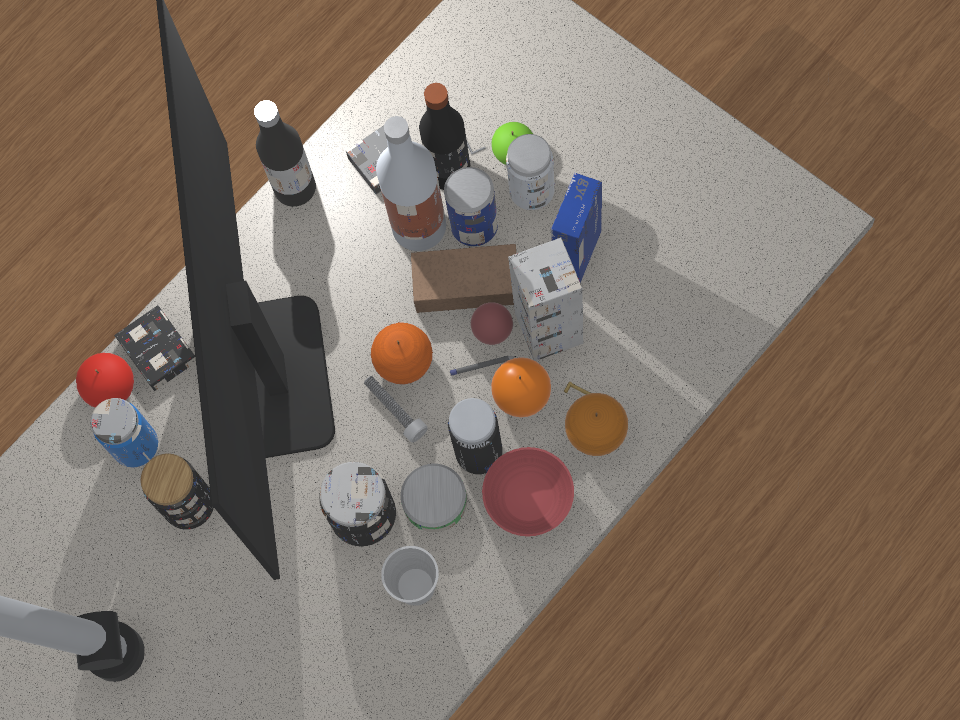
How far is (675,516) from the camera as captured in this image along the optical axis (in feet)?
9.81

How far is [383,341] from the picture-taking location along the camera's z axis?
2.28 meters

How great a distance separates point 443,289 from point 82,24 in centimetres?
139.4

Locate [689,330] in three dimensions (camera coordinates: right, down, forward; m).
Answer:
(0.281, -0.040, 2.337)

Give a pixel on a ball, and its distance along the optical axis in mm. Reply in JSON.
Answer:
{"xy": [491, 323], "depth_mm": 2298}

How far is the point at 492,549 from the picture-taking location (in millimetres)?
2255

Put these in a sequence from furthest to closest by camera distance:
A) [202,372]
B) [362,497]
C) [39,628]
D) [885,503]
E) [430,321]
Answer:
[885,503] → [430,321] → [362,497] → [39,628] → [202,372]

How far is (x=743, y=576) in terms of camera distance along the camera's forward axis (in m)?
2.95

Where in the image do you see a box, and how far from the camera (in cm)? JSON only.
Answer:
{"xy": [462, 278], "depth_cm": 233.2}

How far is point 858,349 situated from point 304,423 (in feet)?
3.87

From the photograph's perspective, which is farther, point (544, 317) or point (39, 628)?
point (544, 317)

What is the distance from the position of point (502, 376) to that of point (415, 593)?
0.989ft

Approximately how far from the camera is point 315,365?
2.34 m

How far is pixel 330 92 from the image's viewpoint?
330.0 cm

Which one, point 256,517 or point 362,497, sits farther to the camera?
point 362,497

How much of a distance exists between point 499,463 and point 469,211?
13.08 inches

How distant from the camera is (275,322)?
2.37 metres

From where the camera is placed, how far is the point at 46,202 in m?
3.26

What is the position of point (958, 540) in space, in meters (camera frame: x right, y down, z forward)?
(0.810, 0.306, 2.947)
